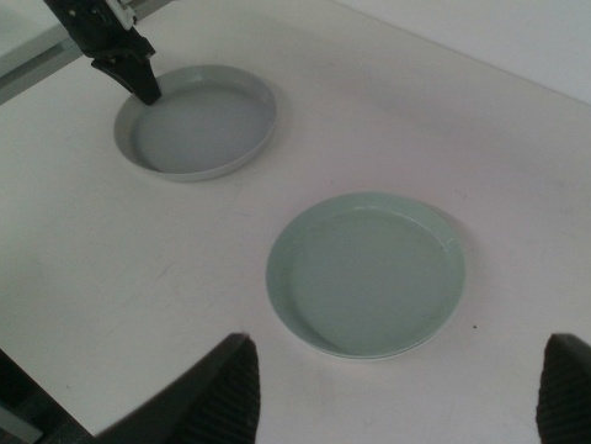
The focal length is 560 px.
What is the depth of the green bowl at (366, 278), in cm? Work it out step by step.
Physical size ≈ 18.3 cm
Edge pixels: (266, 275), (464, 275)
Size in pixels = 464 - 266 = 198 px
Depth = focal length * physical size / size in pixels = 560 * 18.3 / 198 = 51.8 cm
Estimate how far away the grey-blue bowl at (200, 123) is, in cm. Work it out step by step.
Physical size ≈ 18.2 cm
Edge pixels: (115, 123), (275, 123)
Size in pixels = 275 - 115 = 160 px
Depth = focal length * physical size / size in pixels = 560 * 18.2 / 160 = 63.7 cm
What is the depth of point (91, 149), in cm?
65.2
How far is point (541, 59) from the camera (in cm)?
68.8
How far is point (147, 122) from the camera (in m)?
0.67
